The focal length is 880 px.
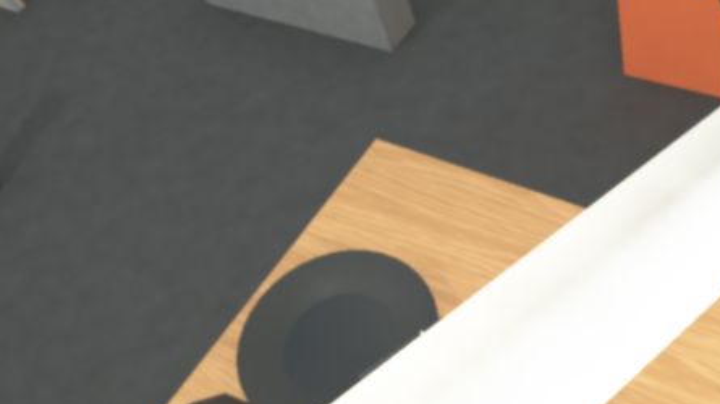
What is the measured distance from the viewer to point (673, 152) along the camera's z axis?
46.3cm

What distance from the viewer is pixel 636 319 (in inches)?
15.45

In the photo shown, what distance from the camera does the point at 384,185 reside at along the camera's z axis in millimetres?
1162

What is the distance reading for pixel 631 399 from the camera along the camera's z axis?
880mm

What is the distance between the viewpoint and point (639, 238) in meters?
0.409

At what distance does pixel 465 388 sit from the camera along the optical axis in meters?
0.354

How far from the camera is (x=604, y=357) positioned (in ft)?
1.250

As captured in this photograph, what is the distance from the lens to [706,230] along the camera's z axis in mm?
421

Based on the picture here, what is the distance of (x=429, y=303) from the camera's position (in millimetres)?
1001

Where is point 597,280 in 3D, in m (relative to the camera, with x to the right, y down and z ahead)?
(0.107, 0.036, 0.393)
